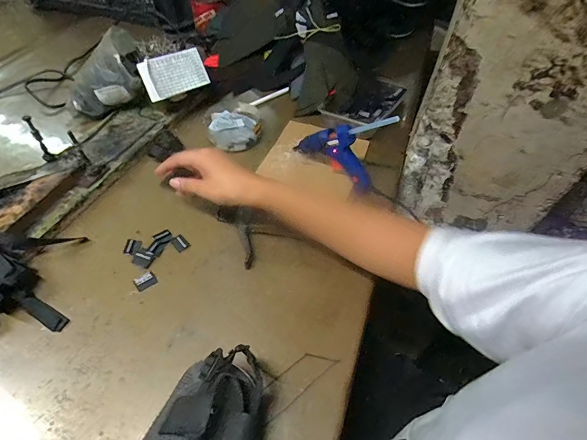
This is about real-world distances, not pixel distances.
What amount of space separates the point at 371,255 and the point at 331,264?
0.256 feet

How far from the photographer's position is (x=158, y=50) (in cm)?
59.7

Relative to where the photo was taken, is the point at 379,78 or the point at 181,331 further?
the point at 379,78

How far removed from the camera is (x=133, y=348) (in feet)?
1.288

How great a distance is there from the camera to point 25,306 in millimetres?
414

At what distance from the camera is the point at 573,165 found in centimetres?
43.6

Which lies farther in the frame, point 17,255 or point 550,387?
point 17,255

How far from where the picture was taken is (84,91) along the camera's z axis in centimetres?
60.1

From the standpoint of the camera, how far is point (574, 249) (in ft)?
0.852

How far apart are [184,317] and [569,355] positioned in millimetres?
361

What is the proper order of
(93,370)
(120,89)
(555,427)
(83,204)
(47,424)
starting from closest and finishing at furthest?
(555,427)
(47,424)
(93,370)
(83,204)
(120,89)

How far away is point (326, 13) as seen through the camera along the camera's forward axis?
688 mm

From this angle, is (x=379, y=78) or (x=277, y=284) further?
(x=379, y=78)

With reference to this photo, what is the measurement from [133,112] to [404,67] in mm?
759

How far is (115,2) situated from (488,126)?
3.057 ft

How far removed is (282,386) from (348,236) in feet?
0.583

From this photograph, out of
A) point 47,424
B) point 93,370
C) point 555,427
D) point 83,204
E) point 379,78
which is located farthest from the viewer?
point 379,78

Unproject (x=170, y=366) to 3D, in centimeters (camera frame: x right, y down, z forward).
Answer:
(-13.3, 15.9, 38.3)

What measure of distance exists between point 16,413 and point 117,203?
10.91 inches

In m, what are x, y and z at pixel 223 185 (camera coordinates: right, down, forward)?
(-0.083, -0.041, 0.414)

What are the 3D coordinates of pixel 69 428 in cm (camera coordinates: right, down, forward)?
(-21.5, 20.0, 33.8)

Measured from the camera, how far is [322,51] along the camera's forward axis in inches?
26.68

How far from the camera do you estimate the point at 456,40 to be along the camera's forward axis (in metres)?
0.390
